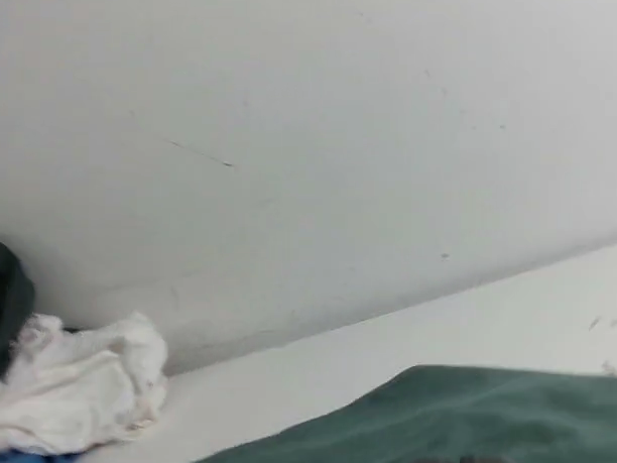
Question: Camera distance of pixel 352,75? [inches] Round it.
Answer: Somewhere near 29 in.

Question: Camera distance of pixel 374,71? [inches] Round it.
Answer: Somewhere near 29 in.

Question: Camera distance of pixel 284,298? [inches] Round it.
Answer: Somewhere near 32 in.

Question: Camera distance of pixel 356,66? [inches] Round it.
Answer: Somewhere near 29 in.

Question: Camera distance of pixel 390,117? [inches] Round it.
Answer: Somewhere near 29 in.

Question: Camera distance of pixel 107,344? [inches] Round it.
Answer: Somewhere near 29 in.

